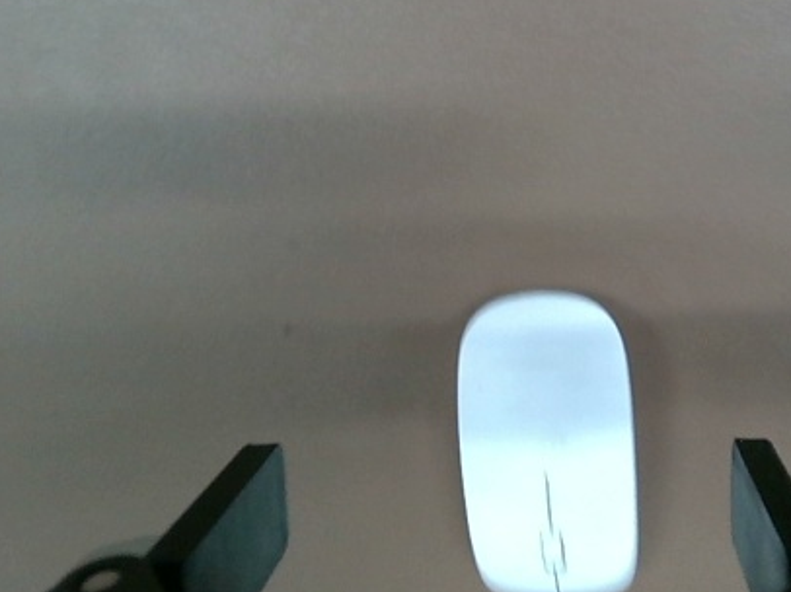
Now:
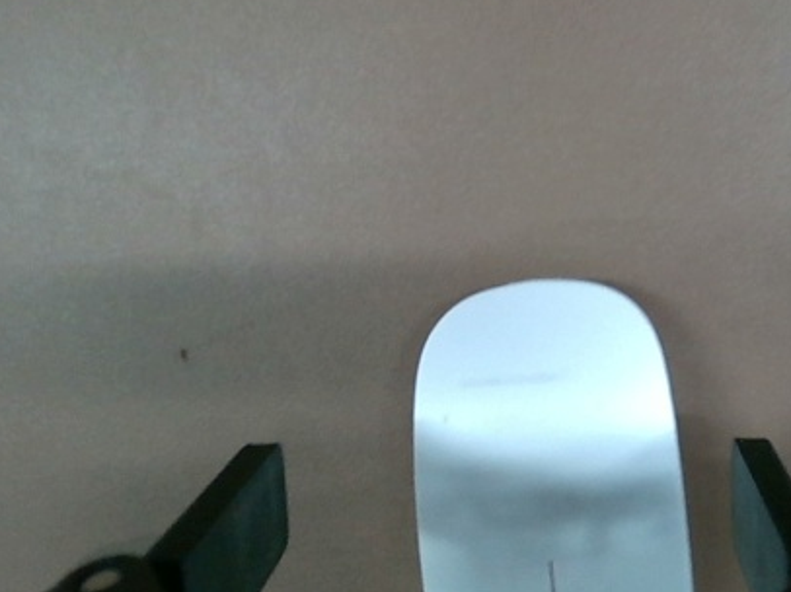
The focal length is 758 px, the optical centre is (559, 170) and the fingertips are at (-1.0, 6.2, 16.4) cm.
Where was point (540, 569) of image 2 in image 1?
[540, 482]
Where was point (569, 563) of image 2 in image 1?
[558, 475]
